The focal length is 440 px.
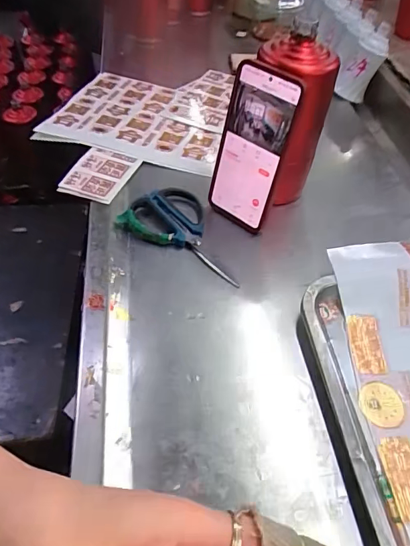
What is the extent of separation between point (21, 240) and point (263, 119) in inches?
30.57

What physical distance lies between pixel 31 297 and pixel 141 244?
21.23 inches

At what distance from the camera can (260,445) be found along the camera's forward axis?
13.54 inches

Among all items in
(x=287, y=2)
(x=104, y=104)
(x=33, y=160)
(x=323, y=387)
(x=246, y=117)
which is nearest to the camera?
(x=323, y=387)

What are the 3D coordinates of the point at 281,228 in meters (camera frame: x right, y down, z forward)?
(0.092, -0.053, 0.523)

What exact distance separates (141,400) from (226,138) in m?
0.292

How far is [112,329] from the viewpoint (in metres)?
0.410

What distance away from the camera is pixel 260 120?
45.6cm

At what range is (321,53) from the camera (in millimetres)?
450

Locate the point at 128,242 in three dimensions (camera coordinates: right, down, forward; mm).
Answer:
(-85, -33, 493)

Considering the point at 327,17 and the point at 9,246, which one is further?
the point at 9,246

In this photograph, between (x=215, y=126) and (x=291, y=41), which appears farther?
(x=215, y=126)

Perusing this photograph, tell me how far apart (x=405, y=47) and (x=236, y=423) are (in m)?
0.879

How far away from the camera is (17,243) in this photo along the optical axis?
40.99 inches

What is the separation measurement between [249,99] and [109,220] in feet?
0.663

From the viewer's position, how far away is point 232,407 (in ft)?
1.197

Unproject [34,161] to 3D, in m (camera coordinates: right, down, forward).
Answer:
(-0.413, -0.271, 1.085)

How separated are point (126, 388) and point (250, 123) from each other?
0.294 meters

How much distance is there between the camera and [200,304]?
0.440 m

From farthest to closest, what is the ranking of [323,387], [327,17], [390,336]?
[327,17], [390,336], [323,387]

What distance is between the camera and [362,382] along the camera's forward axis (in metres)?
0.382

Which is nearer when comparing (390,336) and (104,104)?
(390,336)

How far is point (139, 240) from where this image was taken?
0.496 m
